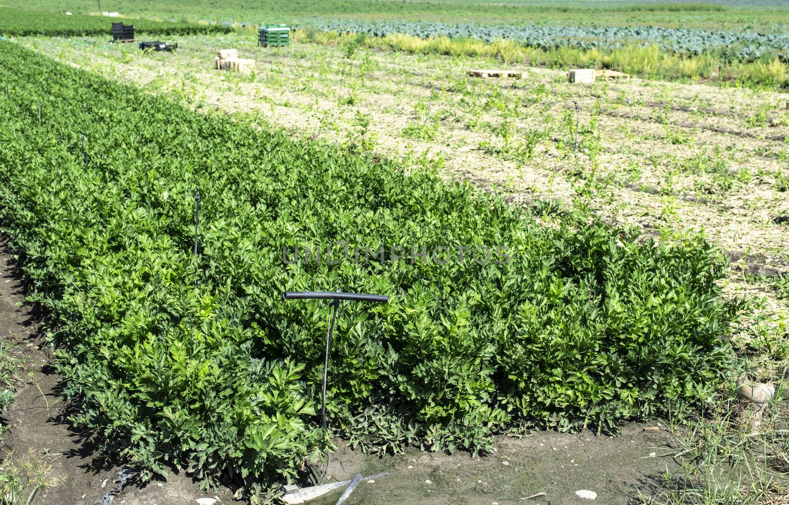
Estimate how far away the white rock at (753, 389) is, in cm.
480.1
